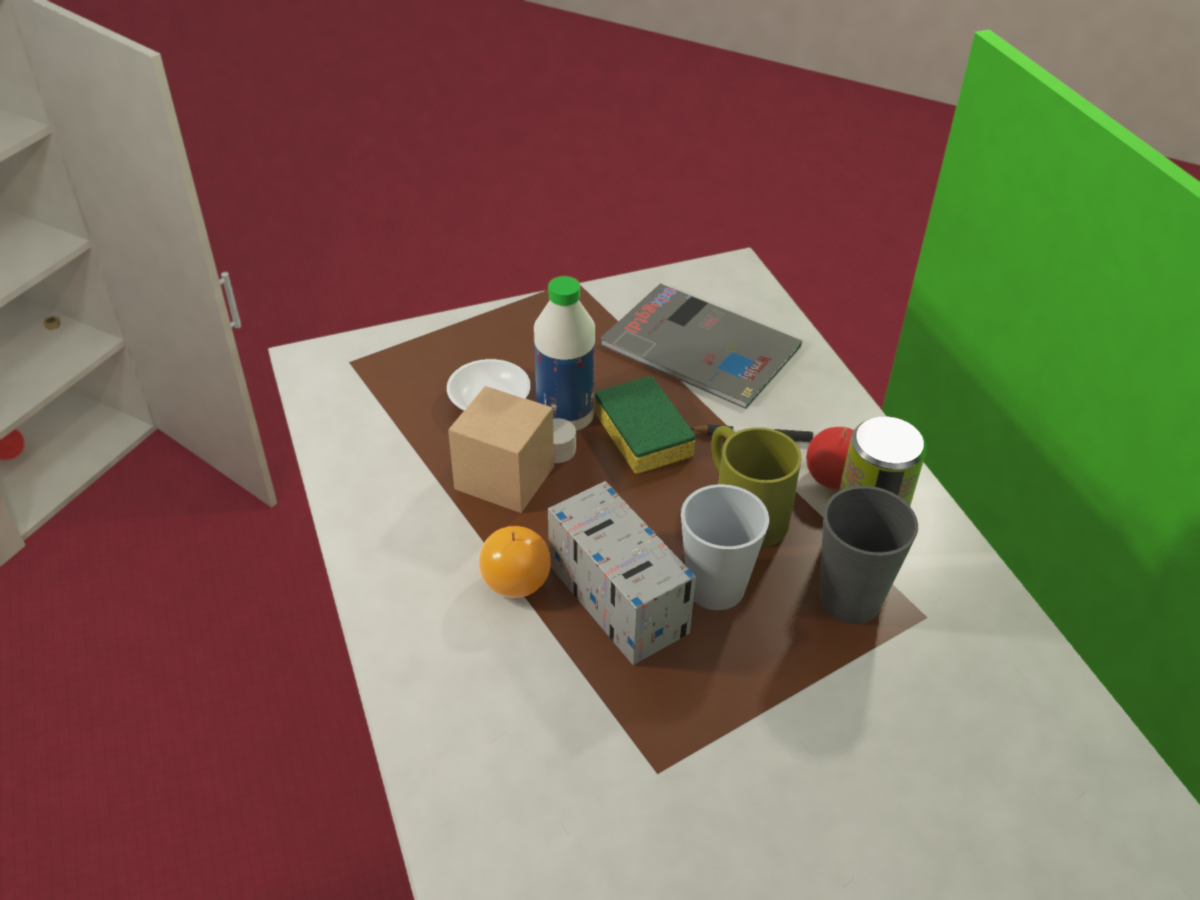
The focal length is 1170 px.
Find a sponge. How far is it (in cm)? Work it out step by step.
Position in the image: (644, 424)
Endpoints: (615, 442), (672, 405)
Size in the image = sqrt((672 - 615)**2 + (442 - 405)**2) = 68 px
Physical size ~ 7.3 cm
Distance = focal length * physical size / size in the image = 1170 * 7.3 / 68 = 125.6 cm
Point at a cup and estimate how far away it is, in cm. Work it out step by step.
Position in the image: (722, 526)
Endpoints: (725, 485), (725, 609)
Size in the image = 609 - 485 = 124 px
Physical size ~ 11.1 cm
Distance = focal length * physical size / size in the image = 1170 * 11.1 / 124 = 104.7 cm
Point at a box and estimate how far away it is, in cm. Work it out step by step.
Position in the image: (502, 448)
Endpoints: (482, 498), (519, 397)
Size in the image = sqrt((519 - 482)**2 + (498 - 397)**2) = 108 px
Physical size ~ 10.4 cm
Distance = focal length * physical size / size in the image = 1170 * 10.4 / 108 = 112.7 cm
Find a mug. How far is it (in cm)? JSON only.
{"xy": [761, 463], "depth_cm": 111.9}
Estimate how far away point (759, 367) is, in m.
1.278
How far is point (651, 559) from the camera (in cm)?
98.6
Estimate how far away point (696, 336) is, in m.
1.315
